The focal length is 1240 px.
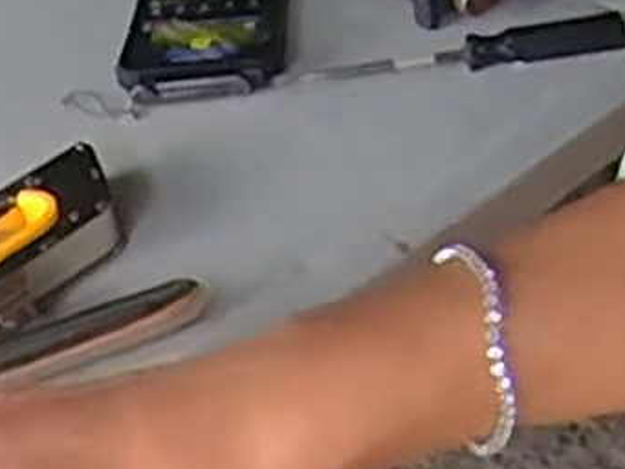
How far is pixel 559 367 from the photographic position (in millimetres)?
277

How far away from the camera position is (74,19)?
25.37 inches

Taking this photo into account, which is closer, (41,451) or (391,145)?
(41,451)

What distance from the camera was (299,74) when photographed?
586 mm

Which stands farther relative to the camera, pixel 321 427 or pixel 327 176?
pixel 327 176

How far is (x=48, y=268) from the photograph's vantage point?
460mm

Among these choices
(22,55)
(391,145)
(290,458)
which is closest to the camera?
(290,458)

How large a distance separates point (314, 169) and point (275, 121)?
0.052m

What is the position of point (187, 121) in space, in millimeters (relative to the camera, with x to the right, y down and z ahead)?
(-55, -50, 549)

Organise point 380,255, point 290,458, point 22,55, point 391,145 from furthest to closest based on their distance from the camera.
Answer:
point 22,55
point 391,145
point 380,255
point 290,458

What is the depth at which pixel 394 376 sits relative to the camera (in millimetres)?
272

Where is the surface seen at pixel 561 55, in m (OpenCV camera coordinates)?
(0.113, -0.081, 0.560)

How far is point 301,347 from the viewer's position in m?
0.283

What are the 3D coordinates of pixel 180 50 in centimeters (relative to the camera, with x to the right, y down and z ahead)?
(-6.3, -8.8, 58.8)

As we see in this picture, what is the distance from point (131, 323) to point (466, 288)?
0.178m

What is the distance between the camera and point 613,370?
0.279 meters

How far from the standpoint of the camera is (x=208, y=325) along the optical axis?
0.441 metres

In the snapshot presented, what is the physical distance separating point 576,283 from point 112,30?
39.9 cm

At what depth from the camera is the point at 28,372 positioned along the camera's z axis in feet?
1.365

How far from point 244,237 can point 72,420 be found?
0.627 ft

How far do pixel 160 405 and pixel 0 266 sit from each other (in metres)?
0.194

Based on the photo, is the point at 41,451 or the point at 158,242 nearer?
the point at 41,451

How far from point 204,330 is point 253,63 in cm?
17.5
